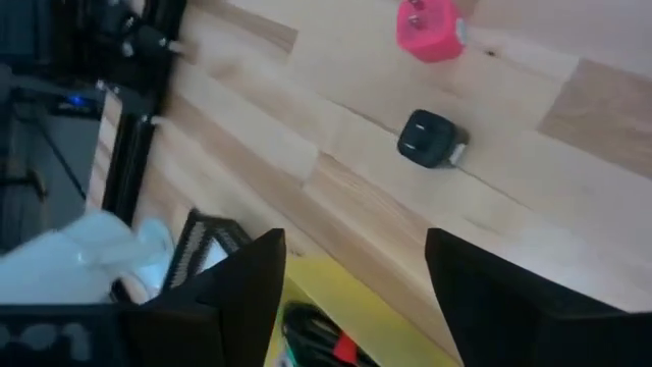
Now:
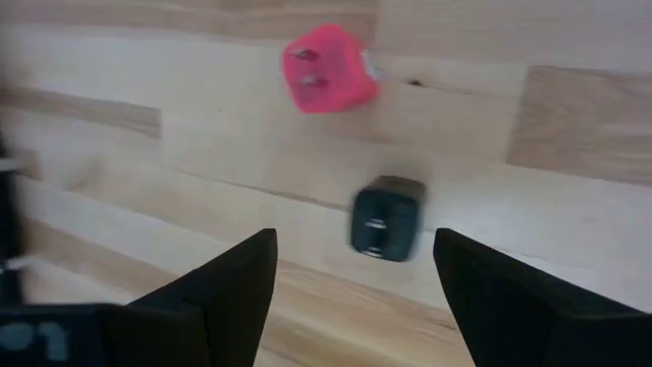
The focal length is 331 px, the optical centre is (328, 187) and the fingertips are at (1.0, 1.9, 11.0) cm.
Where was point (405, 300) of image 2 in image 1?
[422, 219]
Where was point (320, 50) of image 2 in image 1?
[428, 3]
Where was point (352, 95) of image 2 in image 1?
[439, 41]
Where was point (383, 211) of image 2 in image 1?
[429, 126]
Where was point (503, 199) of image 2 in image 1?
[525, 158]
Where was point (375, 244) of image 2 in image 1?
[416, 145]
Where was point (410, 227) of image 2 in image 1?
[444, 148]
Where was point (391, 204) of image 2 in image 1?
[436, 123]
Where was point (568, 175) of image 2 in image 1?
[583, 152]
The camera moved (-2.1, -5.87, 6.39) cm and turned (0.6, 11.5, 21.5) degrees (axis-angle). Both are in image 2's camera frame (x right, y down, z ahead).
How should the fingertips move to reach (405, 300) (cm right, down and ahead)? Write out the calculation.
In image 1: (422, 219)
Lens distortion: small
With the camera's turn undone = (422, 219) rotated by (-0.6, -11.5, -21.5) degrees = (360, 198)
Shift in y = 198 − 300 = -102 px
Pixels from centre = 198 − 187 = 11 px
Depth = (focal length × move down − pixels from centre × move ahead) ÷ shift = (331 × (-5.87) − 11 × 6.39) ÷ (-102) = (-1942.97 − 70.29) ÷ (-102) = -2013.26 ÷ (-102) = 19.7 cm
Right of the camera = (x − centre x) × depth ÷ focal length = (405 − 328) × 19.7 ÷ 331 = 4.6 cm
Down from the camera = (y − centre y) × depth ÷ focal length = (300 − 187) × 19.7 ÷ 331 = 6.7 cm
From the fingertips = (right, down, depth) − fingertips = (4.6, 6.7, 19.7) − (1.0, 1.9, 11.0) = (3.6, 4.8, 8.7) cm
Would the fingertips close on that exact spot? no
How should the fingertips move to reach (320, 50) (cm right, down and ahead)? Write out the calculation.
In image 1: (428, 3)
Lens distortion: small
With the camera's turn undone = (428, 3) rotated by (-0.6, -11.5, -21.5) degrees = (289, 0)
Shift in y = 0 − 50 = -50 px
Pixels from centre = 0 − 187 = -187 px
Depth = (focal length × move down − pixels from centre × move ahead) ÷ shift = (331 × (-5.87) − (-187) × 6.39) ÷ (-50) = (-1942.97 − (-1194.93)) ÷ (-50) = -748.04 ÷ (-50) = 15.0 cm
Right of the camera = (x − centre x) × depth ÷ focal length = (320 − 328) × 15.0 ÷ 331 = -0.4 cm
Down from the camera = (y − centre y) × depth ÷ focal length = (50 − 187) × 15.0 ÷ 331 = -6.2 cm
From the fingertips = (right, down, depth) − fingertips = (-0.4, -6.2, 15.0) − (1.0, 1.9, 11.0) = (-1.4, -8.1, 4.0) cm
Would the fingertips close on that exact spot? no
